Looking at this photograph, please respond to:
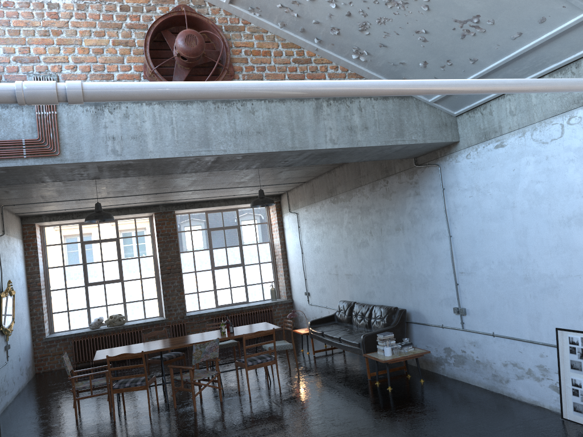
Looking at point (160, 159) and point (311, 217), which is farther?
point (311, 217)

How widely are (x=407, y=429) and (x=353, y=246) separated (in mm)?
5002

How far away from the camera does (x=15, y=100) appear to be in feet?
7.68

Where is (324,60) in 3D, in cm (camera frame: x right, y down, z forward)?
(42, -205, 654)

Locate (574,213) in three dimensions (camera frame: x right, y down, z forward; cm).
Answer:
(299, -5, 532)

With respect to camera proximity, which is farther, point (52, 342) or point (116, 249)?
point (116, 249)

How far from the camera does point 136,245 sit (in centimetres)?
1421

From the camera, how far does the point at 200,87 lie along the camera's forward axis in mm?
2602

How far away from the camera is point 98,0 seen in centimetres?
572

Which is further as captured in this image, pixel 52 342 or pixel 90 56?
pixel 52 342

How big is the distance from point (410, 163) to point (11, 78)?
5.68 metres

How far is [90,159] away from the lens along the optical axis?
5418mm

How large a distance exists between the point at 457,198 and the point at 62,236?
10754 millimetres

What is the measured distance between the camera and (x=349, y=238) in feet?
34.8

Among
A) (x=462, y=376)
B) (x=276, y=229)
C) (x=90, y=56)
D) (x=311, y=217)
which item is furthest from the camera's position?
(x=276, y=229)

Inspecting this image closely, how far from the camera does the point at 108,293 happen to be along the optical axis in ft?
45.4

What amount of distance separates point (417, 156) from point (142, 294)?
9.89 m

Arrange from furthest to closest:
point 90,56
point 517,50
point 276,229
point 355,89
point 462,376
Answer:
1. point 276,229
2. point 462,376
3. point 90,56
4. point 517,50
5. point 355,89

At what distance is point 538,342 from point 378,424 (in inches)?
83.9

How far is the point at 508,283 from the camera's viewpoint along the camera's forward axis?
6349 millimetres

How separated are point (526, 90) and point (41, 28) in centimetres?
495

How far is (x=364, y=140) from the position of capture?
649 centimetres

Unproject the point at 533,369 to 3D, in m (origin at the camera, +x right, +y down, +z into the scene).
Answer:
(2.92, 1.81, 6.08)
